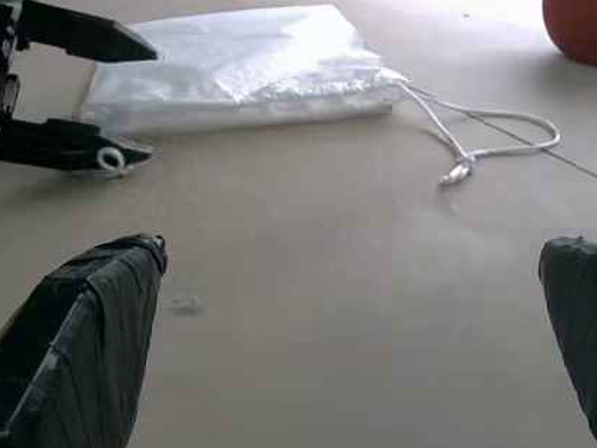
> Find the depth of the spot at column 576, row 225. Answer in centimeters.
Roughly 23.1 cm
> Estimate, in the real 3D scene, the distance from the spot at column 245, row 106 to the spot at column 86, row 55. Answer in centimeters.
Roughly 9.3 cm
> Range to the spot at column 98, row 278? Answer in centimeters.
Roughly 7.7 cm
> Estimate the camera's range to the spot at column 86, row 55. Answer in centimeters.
Roughly 31.1 cm
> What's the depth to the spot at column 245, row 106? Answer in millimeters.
Roughly 329 mm
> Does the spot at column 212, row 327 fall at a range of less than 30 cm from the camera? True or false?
True
